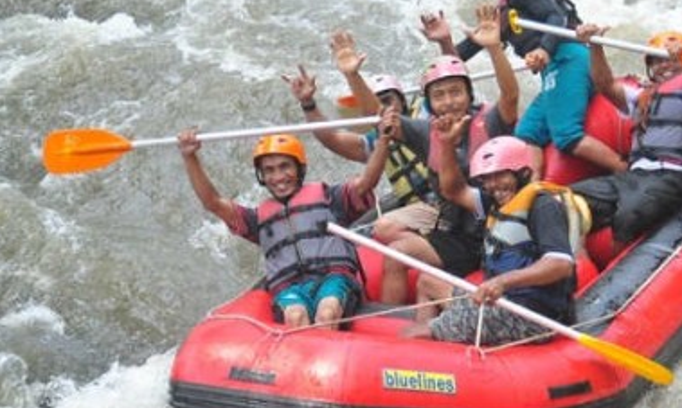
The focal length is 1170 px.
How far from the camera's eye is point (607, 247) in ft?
17.7

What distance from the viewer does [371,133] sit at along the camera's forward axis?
555cm

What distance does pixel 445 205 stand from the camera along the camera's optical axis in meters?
5.22

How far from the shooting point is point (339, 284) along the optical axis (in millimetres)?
4913

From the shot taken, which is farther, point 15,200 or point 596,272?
point 15,200

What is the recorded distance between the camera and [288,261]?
4.99 metres

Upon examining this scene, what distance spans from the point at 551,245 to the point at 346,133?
1.50 m

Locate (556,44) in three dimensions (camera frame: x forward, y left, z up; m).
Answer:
(5.59, -1.04, 0.77)

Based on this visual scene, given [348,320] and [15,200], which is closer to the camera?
[348,320]

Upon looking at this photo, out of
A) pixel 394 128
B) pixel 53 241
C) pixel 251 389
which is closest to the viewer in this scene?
pixel 251 389

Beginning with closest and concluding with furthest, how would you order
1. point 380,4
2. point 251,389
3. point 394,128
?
point 251,389 < point 394,128 < point 380,4

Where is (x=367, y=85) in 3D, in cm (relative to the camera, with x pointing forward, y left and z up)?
(578, -13, 59)

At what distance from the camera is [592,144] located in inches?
218

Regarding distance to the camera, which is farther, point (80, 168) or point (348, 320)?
point (80, 168)

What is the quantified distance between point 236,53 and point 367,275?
3.82 m

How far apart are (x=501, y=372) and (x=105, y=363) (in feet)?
7.49

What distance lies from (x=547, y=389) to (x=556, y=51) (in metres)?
1.95

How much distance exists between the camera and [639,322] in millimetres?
4641

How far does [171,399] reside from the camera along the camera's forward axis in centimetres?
445

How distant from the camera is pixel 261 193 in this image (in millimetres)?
7179

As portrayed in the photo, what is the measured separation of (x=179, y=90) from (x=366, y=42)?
148 centimetres

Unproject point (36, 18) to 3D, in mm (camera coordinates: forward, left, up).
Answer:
(9517, 2449, 1493)

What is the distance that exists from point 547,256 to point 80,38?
5.67m
